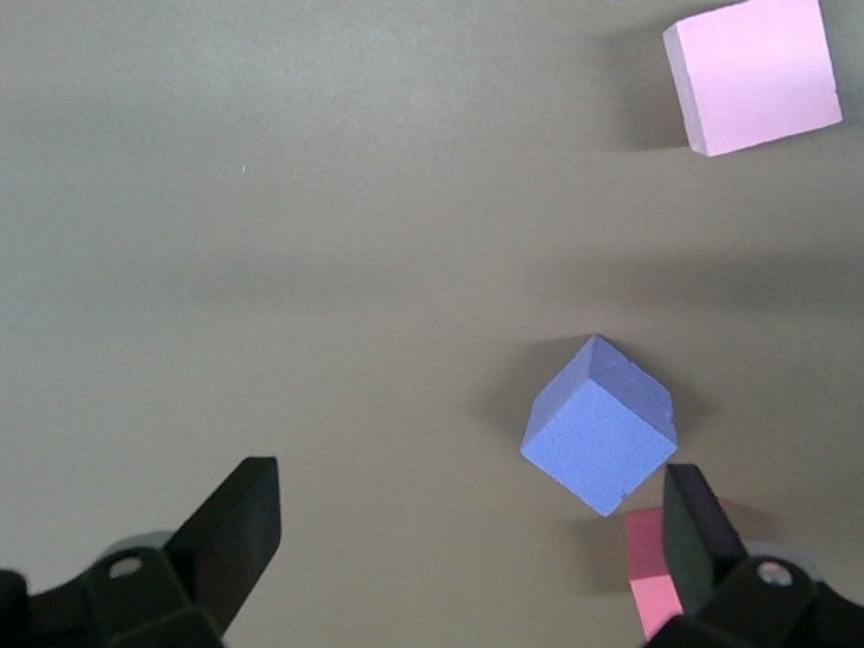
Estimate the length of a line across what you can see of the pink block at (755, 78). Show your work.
Physical size ≈ 6.0 cm
Opposite edges: (737, 4), (771, 139)
Apparent size = √((771 - 737)² + (139 - 4)²) = 139 px
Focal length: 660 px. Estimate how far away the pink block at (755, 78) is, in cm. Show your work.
Depth = focal length · physical size / apparent size = 660 · 6.0 / 139 = 28.5 cm
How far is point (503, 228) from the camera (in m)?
0.380
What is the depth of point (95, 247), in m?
0.417
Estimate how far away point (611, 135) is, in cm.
35.9
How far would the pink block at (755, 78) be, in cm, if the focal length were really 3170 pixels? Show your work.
Depth = focal length · physical size / apparent size = 3170 · 6.0 / 139 = 136.8 cm
